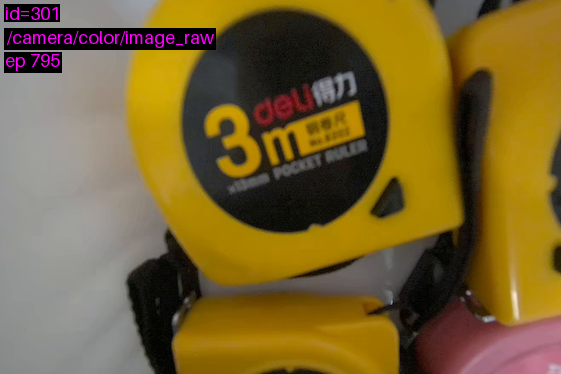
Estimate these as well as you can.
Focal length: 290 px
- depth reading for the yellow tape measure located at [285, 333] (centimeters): 6.8
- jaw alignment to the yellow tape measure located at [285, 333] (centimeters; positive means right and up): [-0.2, 3.1]
